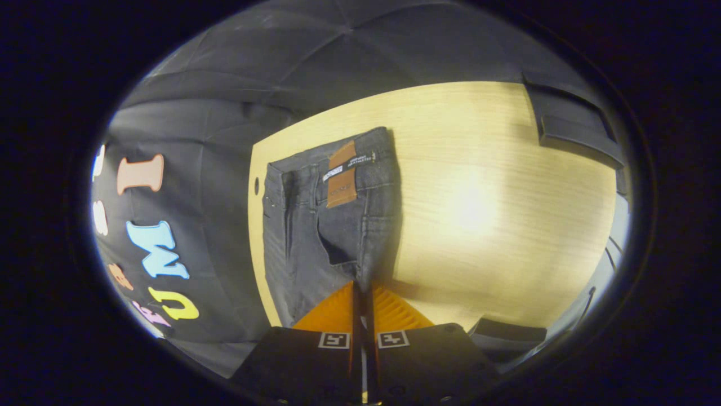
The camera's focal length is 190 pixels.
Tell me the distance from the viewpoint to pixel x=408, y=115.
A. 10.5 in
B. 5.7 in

B

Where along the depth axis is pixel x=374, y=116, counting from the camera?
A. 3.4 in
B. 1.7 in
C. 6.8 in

C

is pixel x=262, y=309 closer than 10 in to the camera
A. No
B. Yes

A

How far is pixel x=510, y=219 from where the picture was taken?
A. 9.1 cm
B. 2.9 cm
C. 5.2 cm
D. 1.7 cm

A

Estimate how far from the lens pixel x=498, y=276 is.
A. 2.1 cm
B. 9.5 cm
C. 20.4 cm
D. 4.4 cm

B

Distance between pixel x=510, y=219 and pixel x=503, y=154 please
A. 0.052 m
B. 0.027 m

A

